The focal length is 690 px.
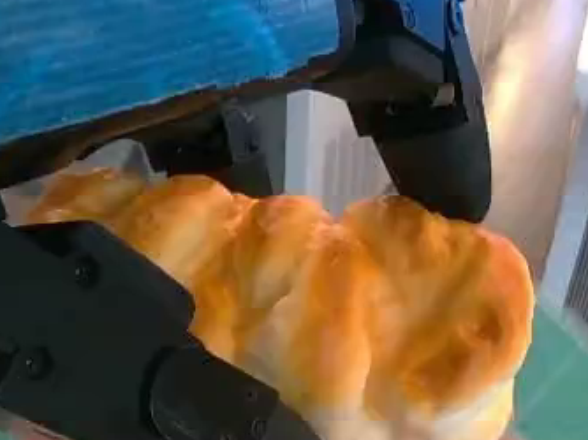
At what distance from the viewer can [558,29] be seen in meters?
2.997

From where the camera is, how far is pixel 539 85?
265.1 cm

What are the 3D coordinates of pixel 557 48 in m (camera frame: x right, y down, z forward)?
(1.121, -0.731, 2.883)

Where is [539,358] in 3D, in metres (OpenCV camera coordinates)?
(0.164, 0.092, 0.445)

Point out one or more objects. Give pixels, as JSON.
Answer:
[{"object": "bread", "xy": [358, 324]}]

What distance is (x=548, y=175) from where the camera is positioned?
2.069 meters

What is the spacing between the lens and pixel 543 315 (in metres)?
0.491

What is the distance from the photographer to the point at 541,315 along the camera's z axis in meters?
0.491

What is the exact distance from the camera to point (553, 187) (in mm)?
2002

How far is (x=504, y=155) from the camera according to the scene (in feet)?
7.273

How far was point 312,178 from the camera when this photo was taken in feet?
5.066

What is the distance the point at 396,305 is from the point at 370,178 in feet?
5.716
